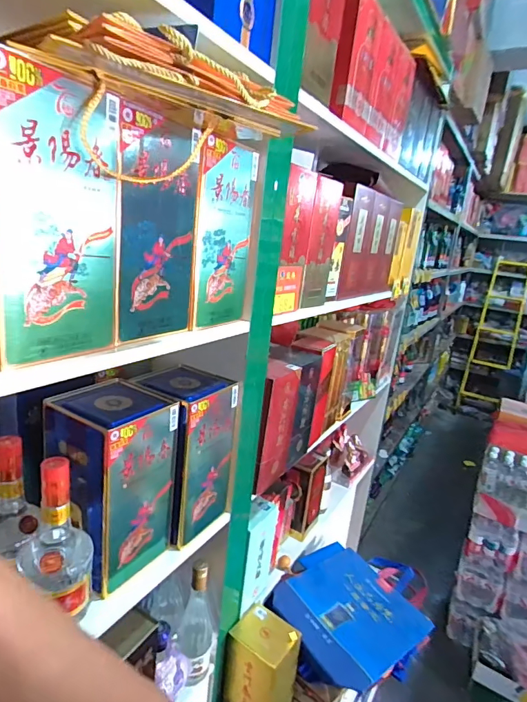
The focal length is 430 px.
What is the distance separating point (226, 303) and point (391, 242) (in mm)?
945

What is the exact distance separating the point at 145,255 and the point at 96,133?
0.15 meters

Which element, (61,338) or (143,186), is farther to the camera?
(143,186)

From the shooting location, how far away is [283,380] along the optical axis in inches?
35.88

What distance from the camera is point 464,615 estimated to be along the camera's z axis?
202.8 centimetres

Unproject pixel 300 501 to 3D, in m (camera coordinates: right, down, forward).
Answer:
(0.118, 0.482, 1.383)

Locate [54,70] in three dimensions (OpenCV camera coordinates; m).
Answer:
(-0.189, -0.253, 0.391)

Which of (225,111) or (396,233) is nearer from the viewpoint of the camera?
(225,111)

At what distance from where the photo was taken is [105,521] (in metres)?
0.61

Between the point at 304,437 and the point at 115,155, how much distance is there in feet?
2.67

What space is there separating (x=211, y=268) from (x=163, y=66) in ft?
0.97

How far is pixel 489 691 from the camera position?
1.75 meters

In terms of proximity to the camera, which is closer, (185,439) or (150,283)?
(150,283)

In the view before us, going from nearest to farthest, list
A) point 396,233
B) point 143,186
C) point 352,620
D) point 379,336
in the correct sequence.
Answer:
point 143,186 < point 352,620 < point 396,233 < point 379,336

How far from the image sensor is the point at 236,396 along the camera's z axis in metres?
0.80

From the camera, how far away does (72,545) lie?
60.5 cm

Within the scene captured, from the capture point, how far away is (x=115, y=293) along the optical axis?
0.52 metres

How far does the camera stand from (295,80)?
71.9 centimetres

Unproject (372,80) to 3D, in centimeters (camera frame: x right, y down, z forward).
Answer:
(25.8, -63.8, 102.2)

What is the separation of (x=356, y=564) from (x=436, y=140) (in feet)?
5.08

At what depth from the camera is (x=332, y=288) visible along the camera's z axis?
1.10 meters

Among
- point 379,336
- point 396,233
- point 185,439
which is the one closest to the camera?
point 185,439

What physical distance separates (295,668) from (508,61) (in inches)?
108.23
